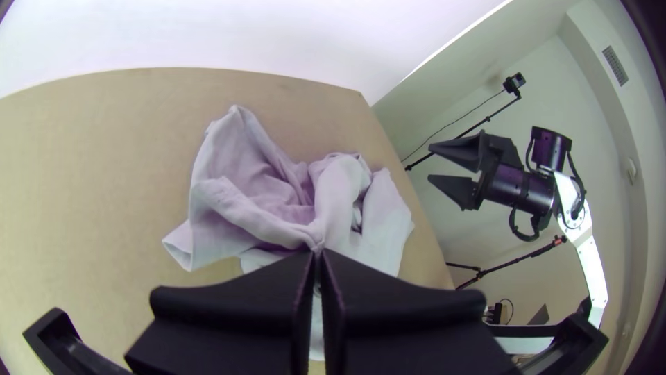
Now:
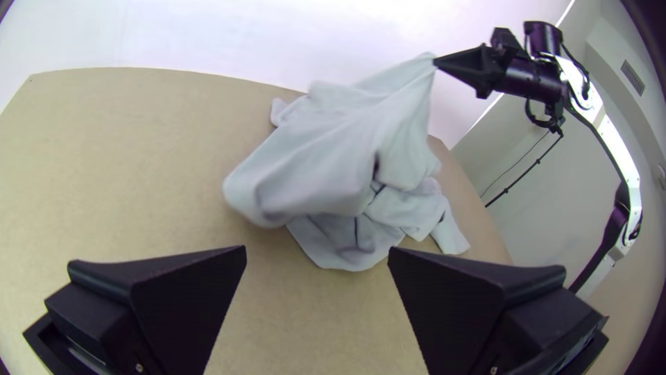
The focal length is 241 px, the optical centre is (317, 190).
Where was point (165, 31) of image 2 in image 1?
out of view
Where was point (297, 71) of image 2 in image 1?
[148, 45]
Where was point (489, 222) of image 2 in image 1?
[409, 194]
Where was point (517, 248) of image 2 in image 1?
hidden
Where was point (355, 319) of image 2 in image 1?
hidden
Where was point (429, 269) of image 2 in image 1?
on the gripper
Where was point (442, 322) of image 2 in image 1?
on the gripper
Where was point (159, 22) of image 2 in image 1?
out of view
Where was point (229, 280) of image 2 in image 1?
on the gripper
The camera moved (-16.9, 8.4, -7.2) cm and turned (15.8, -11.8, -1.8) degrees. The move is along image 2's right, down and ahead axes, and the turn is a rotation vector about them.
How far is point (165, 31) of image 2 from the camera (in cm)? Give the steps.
In image 1: out of view, so can't triangulate
Depth ≈ 27.7 cm
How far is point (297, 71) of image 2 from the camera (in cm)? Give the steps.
In image 1: (148, 45)
Lens distortion: too large to triangulate
Depth ≈ 45.3 cm
